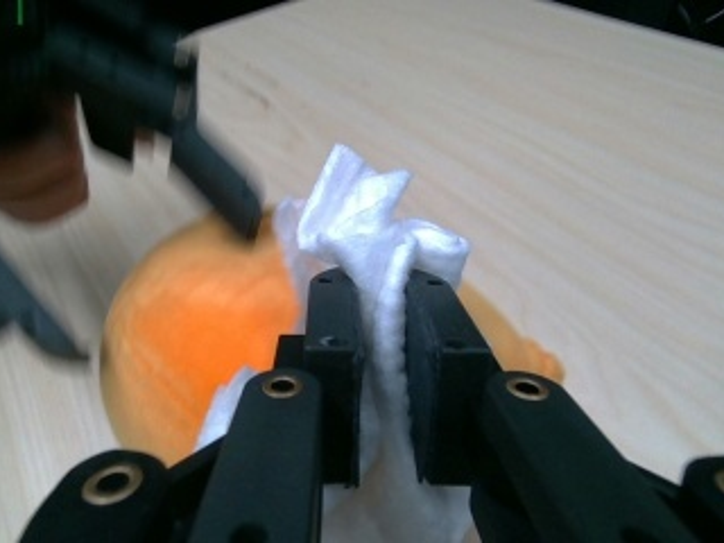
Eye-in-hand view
I need to know: is point (410, 202) over 71 cm from the camera? Yes or no? -> no
How far do you reckon point (410, 202) is from the white wipe at pixel (372, 240)? -> 20.4 cm
Looking at this photo, is the white wipe at pixel (372, 240) or point (668, 374) farther from where the picture was taken? -> point (668, 374)
